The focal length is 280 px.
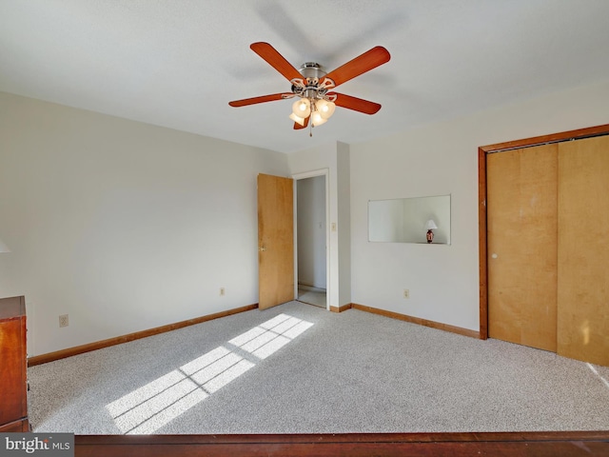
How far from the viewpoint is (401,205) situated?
3.69m

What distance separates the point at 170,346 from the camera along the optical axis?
291cm

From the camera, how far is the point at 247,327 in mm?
3422

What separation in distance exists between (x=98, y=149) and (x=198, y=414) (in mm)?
2697

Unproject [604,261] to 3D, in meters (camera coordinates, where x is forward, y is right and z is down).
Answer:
(2.39, 2.59, 0.28)

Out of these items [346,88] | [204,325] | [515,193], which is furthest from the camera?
[204,325]

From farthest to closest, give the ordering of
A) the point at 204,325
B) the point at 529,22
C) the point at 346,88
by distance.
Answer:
the point at 204,325
the point at 346,88
the point at 529,22

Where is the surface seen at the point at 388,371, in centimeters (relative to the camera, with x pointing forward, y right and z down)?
(237, 72, 123)

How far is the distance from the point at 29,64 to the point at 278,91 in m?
1.81

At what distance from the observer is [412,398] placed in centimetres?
201

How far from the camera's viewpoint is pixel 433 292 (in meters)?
3.34

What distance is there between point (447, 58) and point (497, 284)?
7.57 ft

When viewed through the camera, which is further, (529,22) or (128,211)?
(128,211)

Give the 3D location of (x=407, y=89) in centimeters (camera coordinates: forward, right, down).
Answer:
(243, 90, -122)

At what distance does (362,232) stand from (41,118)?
12.3 feet

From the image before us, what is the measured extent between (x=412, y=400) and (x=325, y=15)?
2.56 m

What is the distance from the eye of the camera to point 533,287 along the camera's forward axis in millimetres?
2764

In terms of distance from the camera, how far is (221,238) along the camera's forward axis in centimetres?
384

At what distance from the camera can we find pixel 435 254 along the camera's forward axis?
3332 millimetres

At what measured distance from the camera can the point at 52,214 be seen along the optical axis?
2613 mm

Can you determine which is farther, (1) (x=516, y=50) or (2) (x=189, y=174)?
(2) (x=189, y=174)

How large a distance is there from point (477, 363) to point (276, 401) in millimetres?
1829

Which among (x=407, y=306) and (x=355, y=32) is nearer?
(x=355, y=32)
